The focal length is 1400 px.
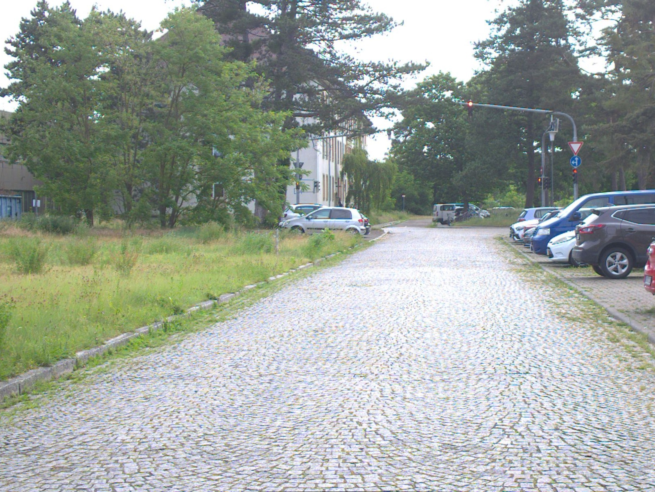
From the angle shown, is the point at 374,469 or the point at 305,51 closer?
the point at 374,469

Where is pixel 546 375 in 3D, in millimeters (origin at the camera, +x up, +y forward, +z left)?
(-1144, 12489, -1954)

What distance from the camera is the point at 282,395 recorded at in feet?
36.9

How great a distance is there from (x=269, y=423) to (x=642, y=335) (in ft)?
26.4

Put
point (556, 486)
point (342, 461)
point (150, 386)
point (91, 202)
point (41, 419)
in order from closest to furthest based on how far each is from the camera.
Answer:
point (556, 486) → point (342, 461) → point (41, 419) → point (150, 386) → point (91, 202)

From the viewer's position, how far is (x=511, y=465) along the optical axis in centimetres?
826

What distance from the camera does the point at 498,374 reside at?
1249 centimetres

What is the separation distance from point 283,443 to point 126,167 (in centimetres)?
5014

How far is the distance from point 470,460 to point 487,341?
6.88 meters

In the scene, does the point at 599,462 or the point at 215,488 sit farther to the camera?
the point at 599,462

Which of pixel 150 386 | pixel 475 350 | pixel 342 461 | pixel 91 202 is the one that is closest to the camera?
pixel 342 461

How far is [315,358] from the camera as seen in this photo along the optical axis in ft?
45.7

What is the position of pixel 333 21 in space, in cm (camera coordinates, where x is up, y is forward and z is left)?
(1272, 7993, -32)

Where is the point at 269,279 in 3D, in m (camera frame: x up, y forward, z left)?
(-0.66, 27.93, 1.16)

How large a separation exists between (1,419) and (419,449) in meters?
3.67

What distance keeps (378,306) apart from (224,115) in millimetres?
39485

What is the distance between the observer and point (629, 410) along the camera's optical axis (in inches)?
418

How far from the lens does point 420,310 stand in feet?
64.6

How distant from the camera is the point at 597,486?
762cm

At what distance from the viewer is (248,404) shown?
10708 mm

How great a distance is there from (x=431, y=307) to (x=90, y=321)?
18.6 feet

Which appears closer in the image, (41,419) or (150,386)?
(41,419)

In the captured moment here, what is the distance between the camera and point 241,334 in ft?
56.2
